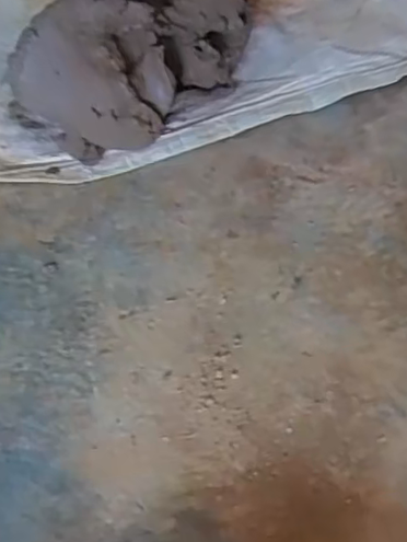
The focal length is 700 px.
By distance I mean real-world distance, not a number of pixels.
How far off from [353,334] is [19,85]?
32.8 centimetres

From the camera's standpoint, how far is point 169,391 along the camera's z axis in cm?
46.3

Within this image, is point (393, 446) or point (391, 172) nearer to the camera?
point (393, 446)

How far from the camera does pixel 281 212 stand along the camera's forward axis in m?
0.545

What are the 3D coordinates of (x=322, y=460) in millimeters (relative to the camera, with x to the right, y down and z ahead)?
(72, 114, 427)

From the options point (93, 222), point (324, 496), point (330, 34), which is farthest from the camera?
point (330, 34)

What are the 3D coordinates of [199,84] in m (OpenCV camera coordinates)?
(-0.003, -0.159, 0.595)

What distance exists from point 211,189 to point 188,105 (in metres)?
0.087

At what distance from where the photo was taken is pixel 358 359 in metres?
0.465

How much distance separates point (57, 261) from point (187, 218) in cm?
10.3

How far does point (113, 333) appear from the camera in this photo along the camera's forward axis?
49.4 centimetres

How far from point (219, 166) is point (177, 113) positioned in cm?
6.8

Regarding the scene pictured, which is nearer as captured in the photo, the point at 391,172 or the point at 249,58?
the point at 391,172

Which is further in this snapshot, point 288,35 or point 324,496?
point 288,35

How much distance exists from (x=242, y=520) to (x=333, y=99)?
35.9 centimetres

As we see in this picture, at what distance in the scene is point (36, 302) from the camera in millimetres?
517

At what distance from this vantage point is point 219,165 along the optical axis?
1.906ft

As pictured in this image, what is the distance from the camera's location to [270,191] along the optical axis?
561 millimetres

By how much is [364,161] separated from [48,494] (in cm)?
34.2

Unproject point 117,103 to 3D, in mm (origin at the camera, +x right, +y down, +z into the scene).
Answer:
(-68, -132, 555)

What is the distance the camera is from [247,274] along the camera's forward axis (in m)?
0.511

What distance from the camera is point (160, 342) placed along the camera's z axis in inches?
19.13

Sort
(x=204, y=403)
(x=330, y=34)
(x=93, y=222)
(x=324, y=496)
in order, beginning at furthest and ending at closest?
(x=330, y=34)
(x=93, y=222)
(x=204, y=403)
(x=324, y=496)
